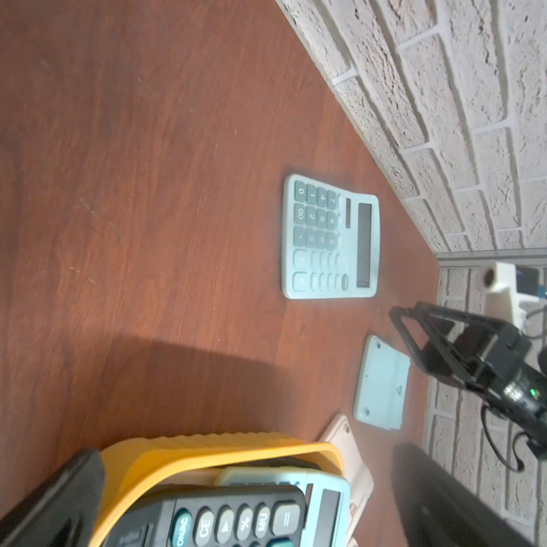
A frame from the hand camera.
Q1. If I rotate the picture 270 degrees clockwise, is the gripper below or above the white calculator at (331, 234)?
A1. Below

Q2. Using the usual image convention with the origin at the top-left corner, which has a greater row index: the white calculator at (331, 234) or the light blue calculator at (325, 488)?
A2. The light blue calculator

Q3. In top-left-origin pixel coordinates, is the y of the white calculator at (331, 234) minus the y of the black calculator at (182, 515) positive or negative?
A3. Negative

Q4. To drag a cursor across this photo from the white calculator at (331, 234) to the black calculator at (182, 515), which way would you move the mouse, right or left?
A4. Left

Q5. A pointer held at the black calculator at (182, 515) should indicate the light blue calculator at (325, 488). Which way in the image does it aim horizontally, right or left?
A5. Right

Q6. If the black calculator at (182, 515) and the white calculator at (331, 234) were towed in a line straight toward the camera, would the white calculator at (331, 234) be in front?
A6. No

